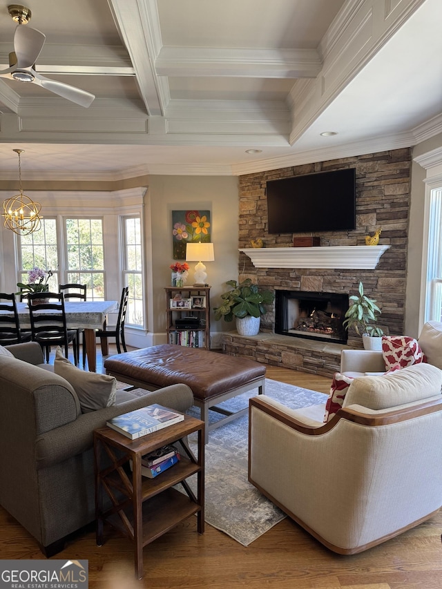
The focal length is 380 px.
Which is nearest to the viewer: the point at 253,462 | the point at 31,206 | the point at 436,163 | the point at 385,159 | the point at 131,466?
the point at 131,466

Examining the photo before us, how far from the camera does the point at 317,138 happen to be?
13.3ft

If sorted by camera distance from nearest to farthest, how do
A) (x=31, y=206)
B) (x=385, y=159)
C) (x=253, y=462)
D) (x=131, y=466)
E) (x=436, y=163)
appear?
(x=131, y=466) → (x=253, y=462) → (x=436, y=163) → (x=385, y=159) → (x=31, y=206)

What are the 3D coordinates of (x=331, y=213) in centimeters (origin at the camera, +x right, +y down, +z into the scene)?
(132, -96, 456)

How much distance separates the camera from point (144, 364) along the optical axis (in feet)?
10.8

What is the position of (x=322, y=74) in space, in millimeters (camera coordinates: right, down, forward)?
(826, -1787, 3107)

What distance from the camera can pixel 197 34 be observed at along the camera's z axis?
2.83m

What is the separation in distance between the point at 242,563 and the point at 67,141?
13.7 feet

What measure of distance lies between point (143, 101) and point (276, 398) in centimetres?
337

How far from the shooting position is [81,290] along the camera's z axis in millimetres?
6125

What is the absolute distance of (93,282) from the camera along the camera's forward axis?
6211 millimetres

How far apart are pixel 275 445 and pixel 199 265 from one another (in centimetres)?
356

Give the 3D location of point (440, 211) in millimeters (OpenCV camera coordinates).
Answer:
(2078, -785, 3631)

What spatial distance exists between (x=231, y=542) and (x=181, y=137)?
12.5 feet

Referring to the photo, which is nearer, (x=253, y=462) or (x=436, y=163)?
(x=253, y=462)

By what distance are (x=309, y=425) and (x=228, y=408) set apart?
1.71 m

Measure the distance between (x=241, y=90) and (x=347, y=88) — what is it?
1.47 meters

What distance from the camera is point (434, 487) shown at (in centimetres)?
193

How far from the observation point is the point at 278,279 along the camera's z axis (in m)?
5.22

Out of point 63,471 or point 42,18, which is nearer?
point 63,471

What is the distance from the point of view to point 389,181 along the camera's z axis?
4.11 metres

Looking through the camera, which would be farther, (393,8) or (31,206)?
(31,206)

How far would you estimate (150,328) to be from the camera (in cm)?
571
